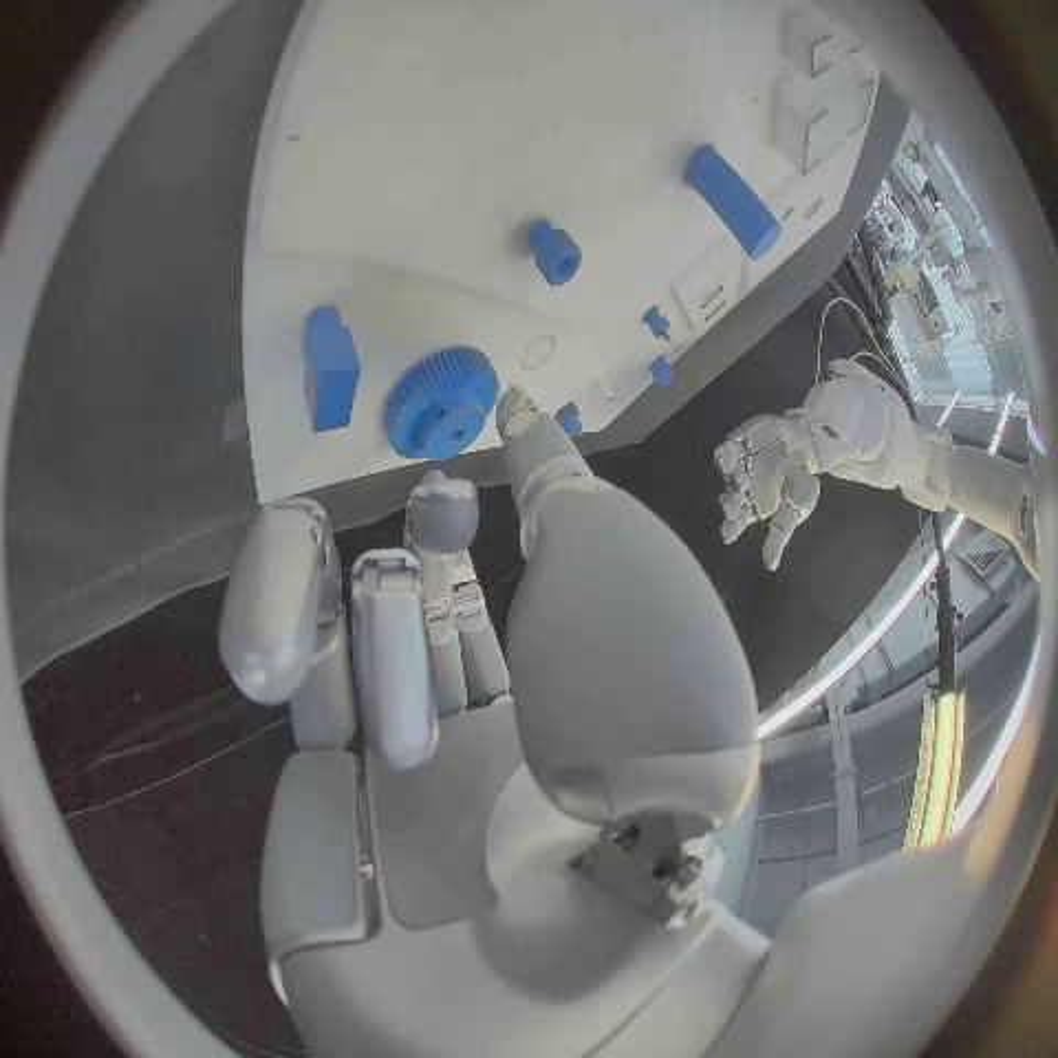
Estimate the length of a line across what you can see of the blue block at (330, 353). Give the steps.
Actual size ≈ 3.1 cm
Endpoints: (328, 306), (334, 427)
Size in pixels = √((334 − 328)² + (427 − 306)²) = 121 px
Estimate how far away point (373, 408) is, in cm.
12.1
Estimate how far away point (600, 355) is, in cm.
20.5
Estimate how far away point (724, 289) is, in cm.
18.4
